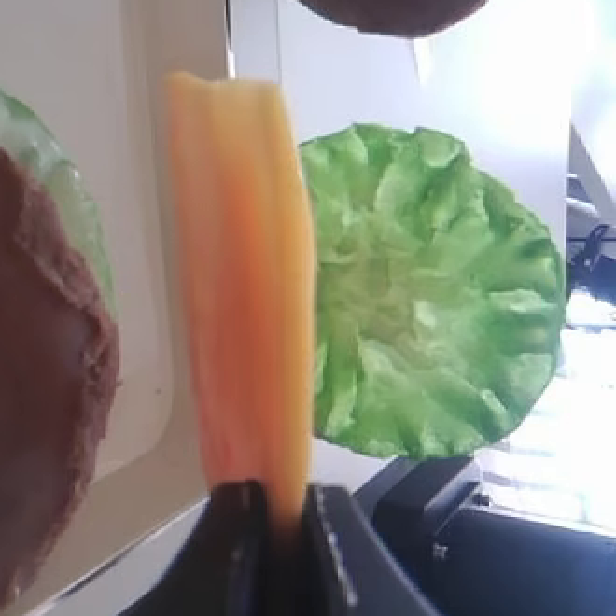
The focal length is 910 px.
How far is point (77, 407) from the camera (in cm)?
18.5
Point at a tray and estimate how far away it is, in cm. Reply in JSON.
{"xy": [75, 2], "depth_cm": 23.6}
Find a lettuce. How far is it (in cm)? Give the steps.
Location: (441, 273)
Edges: (428, 131), (445, 454)
Apparent span = √((445 - 428)² + (454 - 131)²) = 323 px
Actual span ≈ 11.0 cm
Distance from the camera = focal length × actual span / apparent span = 910 × 11.0 / 323 = 31.0 cm
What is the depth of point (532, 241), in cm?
28.3
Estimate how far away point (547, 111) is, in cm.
60.3
